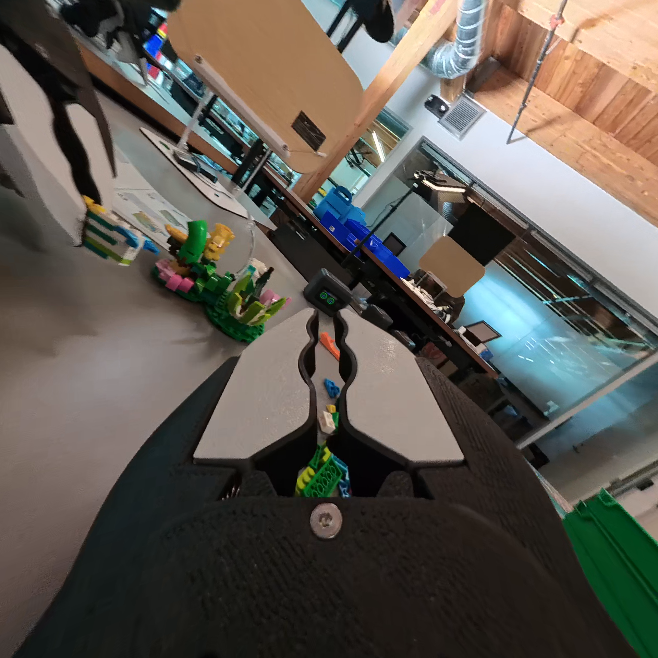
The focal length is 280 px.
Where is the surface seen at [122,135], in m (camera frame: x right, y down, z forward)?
(-0.324, -0.304, 0.433)

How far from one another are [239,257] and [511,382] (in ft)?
13.255

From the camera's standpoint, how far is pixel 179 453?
6.5 centimetres

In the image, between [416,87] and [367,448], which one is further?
[416,87]

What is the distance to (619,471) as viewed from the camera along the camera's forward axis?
327.1 cm

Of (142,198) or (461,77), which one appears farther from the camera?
(461,77)

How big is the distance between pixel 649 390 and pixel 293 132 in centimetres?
528.0

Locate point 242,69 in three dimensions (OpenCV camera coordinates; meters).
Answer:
(-0.163, -0.490, 0.521)

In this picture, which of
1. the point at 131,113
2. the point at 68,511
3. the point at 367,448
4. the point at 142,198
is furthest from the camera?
the point at 131,113

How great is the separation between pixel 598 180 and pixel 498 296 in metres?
1.526

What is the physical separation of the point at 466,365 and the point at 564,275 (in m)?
2.722

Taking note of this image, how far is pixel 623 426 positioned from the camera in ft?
12.159

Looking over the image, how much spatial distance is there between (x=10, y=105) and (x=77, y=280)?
0.285 ft

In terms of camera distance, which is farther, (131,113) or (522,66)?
(522,66)

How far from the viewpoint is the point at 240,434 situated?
0.069 m

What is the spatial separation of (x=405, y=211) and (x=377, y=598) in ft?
14.138

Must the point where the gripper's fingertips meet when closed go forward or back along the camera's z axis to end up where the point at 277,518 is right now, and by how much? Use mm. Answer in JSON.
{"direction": "back", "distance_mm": 94}

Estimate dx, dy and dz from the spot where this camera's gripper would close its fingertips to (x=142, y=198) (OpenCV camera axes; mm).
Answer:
(-215, -142, 174)

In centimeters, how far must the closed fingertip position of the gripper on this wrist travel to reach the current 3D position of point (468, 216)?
168.4

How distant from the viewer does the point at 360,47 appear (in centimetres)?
372.8

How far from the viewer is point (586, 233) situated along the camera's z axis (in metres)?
3.123

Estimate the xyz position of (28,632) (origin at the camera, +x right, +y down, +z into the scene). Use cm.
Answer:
(-8.3, 8.4, 7.6)

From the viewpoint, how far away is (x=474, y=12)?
2117 millimetres

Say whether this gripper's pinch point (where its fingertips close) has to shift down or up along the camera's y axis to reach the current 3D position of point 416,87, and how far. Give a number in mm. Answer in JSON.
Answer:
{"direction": "up", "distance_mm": 3198}

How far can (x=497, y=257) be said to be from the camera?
355.9cm

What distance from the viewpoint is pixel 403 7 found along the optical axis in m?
2.366

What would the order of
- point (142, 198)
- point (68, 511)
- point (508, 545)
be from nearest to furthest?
point (508, 545) < point (68, 511) < point (142, 198)
